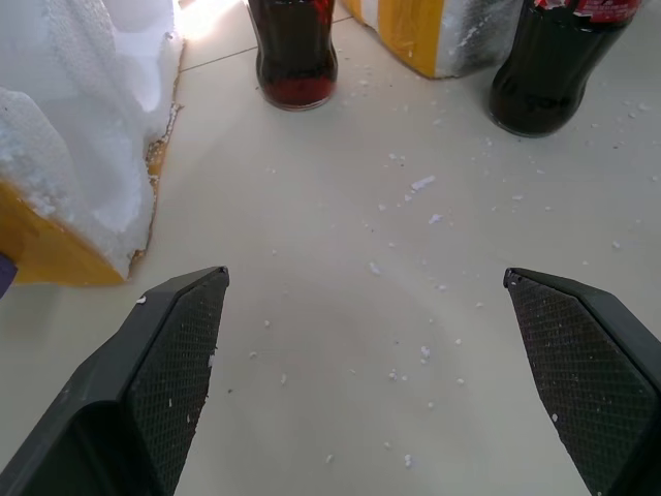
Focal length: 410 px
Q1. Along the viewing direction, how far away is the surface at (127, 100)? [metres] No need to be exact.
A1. 0.23 m

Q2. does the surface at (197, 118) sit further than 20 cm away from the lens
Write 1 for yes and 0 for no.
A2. 1

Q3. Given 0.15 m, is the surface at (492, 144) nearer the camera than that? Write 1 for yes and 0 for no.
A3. 0

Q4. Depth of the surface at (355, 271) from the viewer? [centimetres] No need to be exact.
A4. 23 cm

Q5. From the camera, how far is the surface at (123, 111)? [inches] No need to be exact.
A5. 9 in

